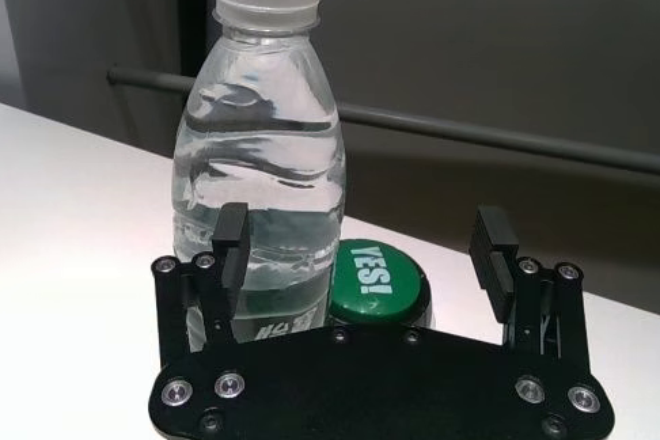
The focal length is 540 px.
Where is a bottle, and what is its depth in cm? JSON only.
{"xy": [258, 141], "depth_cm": 15.3}
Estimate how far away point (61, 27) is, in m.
0.564
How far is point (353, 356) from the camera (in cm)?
10.8
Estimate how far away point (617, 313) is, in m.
0.351
